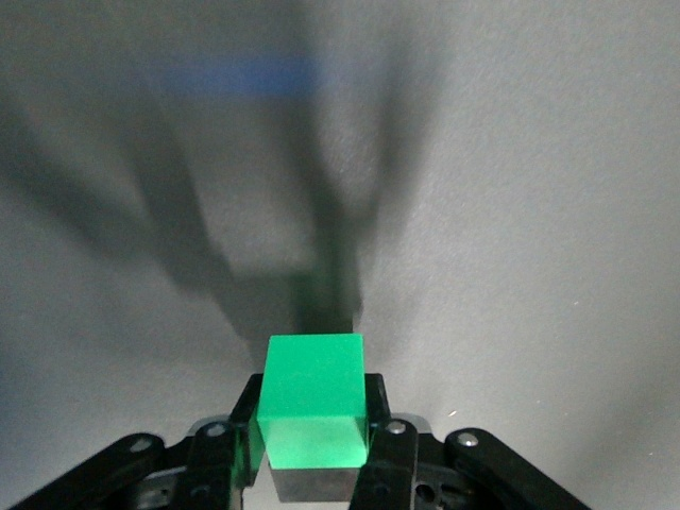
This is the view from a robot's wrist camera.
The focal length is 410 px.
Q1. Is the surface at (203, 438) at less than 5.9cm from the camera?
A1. No.

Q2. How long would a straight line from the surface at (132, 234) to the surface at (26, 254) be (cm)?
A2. About 3.8cm.

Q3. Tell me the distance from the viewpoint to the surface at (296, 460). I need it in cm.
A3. About 13.9cm.

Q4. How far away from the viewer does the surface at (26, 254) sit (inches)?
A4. About 5.5in.

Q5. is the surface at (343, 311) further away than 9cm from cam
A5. Yes.

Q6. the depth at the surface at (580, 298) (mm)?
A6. About 167mm.

